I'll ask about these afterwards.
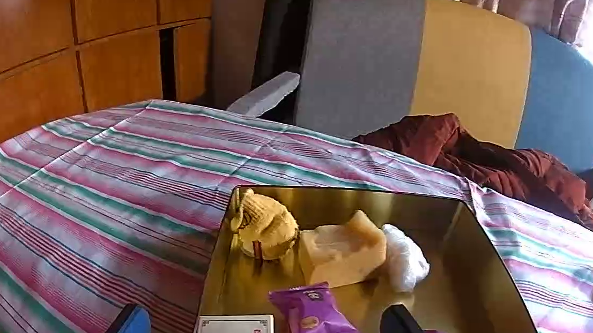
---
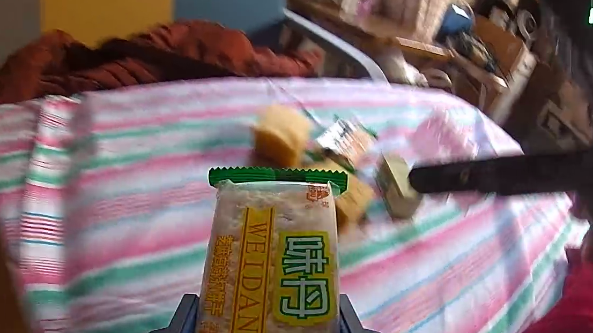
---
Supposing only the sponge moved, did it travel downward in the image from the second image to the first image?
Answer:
yes
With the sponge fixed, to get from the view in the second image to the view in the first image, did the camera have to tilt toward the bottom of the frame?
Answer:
no
